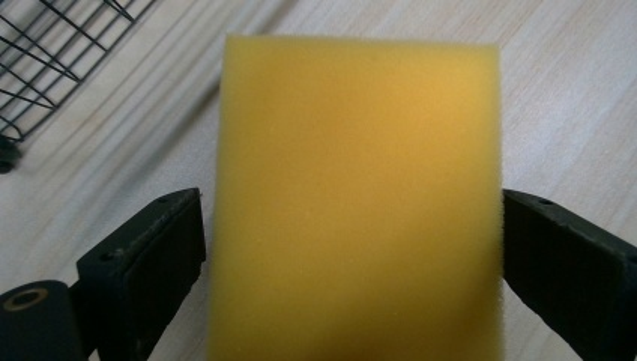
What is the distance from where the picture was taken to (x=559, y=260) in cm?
6.9

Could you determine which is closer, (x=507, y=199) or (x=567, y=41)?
(x=507, y=199)

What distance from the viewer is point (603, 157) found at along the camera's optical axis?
0.111 metres

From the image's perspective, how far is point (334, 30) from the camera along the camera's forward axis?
0.367ft

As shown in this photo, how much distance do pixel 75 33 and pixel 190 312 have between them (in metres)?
0.101

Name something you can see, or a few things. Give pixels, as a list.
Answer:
- sponge (358, 203)

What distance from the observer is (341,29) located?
0.368ft

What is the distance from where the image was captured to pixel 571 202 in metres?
0.110

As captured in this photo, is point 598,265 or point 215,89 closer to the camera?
point 598,265

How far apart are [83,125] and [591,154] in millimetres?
173

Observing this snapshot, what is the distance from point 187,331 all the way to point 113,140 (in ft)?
0.222

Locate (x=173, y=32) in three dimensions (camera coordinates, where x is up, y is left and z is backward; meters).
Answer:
(0.051, 0.050, -0.111)

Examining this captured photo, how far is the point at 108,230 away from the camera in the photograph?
0.351 feet

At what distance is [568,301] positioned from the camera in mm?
67

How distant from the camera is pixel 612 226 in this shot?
0.359ft

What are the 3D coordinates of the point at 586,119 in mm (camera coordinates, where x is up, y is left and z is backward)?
(21, -92, -111)

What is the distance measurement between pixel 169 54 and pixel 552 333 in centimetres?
15.8

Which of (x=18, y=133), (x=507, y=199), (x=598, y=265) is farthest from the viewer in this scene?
(x=18, y=133)
